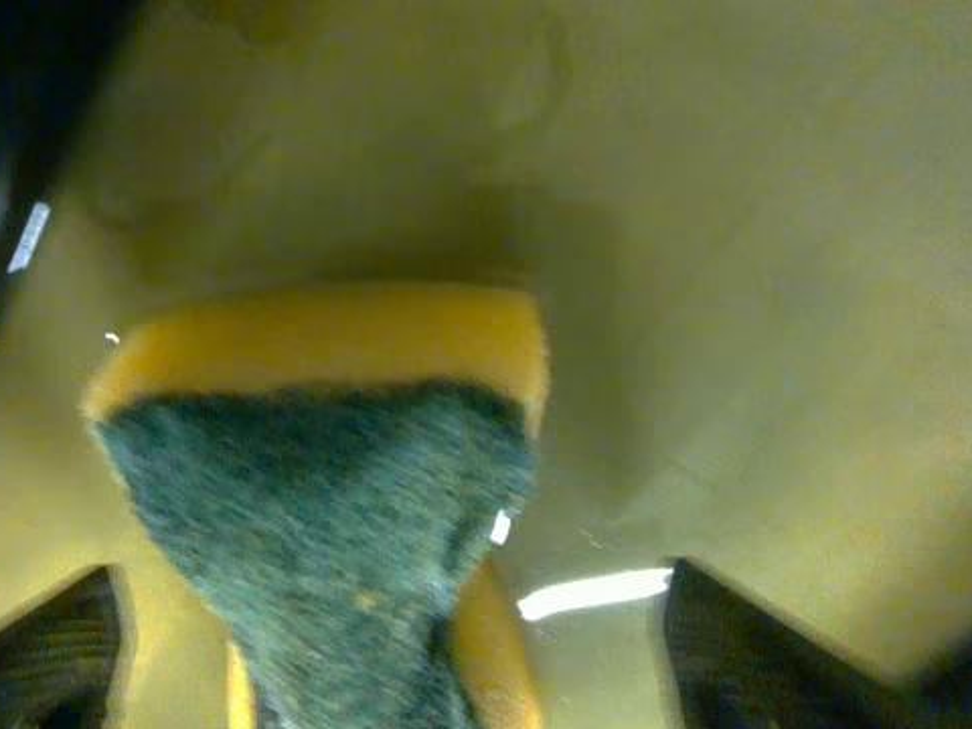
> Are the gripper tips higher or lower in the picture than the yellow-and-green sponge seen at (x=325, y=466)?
lower
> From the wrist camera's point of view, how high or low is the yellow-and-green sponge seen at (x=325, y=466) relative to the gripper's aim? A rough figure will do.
1in up
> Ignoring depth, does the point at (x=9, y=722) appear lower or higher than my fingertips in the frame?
lower
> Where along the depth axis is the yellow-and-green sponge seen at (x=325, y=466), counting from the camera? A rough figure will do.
3in
